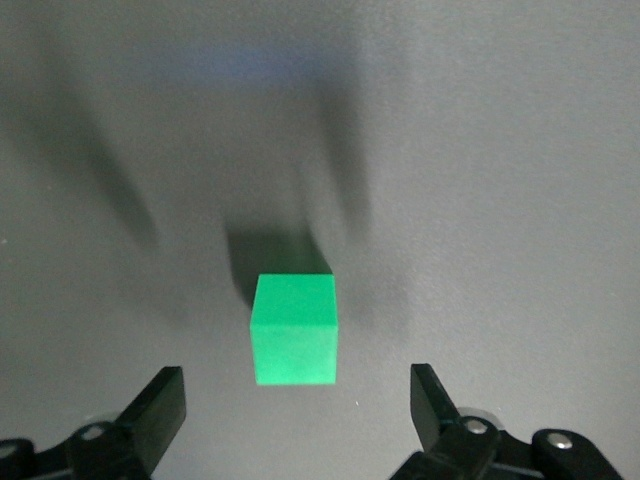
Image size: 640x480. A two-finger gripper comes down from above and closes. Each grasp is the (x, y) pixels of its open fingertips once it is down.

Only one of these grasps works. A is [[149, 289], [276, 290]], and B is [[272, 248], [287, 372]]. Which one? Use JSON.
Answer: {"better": "B", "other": "finger_hits_object"}

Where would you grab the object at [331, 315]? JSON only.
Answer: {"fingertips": [[235, 317], [356, 316]]}

